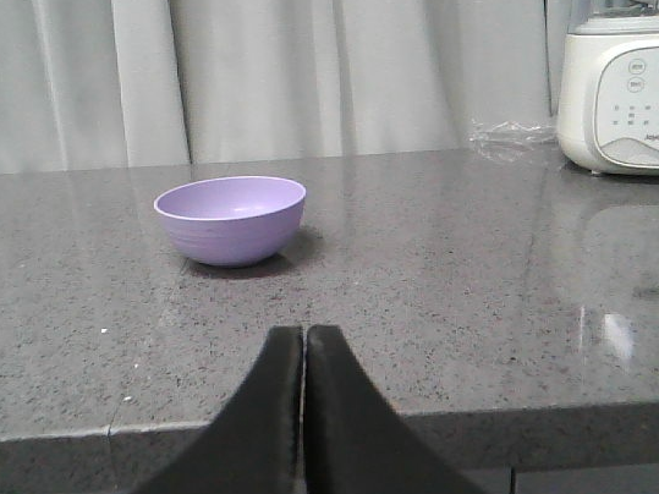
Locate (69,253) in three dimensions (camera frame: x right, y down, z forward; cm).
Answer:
(-25.1, 0.6, 58.0)

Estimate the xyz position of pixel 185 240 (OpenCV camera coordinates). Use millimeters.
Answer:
(-117, -5, 489)

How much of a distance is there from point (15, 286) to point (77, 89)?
1.526 feet

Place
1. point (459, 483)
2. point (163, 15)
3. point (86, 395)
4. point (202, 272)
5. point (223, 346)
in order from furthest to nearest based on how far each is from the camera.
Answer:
point (163, 15) > point (202, 272) > point (223, 346) > point (86, 395) > point (459, 483)

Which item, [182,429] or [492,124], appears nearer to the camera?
[182,429]

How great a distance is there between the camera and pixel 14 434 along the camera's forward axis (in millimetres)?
326

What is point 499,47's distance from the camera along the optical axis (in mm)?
910

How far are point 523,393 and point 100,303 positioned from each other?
31.2 cm

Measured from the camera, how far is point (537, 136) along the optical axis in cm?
93.3

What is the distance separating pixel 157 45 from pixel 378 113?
13.44 inches

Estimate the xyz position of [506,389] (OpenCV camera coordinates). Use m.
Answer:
(0.099, 0.079, 0.349)

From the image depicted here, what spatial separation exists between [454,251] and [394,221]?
9.7 cm

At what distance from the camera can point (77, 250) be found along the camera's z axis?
1.922 feet

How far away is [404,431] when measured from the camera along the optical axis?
83 millimetres

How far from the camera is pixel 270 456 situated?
7.4 centimetres

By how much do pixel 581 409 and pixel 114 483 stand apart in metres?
0.256

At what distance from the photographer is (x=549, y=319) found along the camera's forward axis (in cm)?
42.0

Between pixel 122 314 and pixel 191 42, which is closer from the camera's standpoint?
pixel 122 314

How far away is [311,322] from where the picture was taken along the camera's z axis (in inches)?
16.84

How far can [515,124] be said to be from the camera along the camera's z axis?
94.5 cm

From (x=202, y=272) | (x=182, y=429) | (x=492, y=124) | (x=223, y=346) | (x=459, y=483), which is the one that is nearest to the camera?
(x=459, y=483)

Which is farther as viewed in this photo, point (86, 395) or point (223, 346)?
point (223, 346)

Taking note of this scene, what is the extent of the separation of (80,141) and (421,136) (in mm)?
521
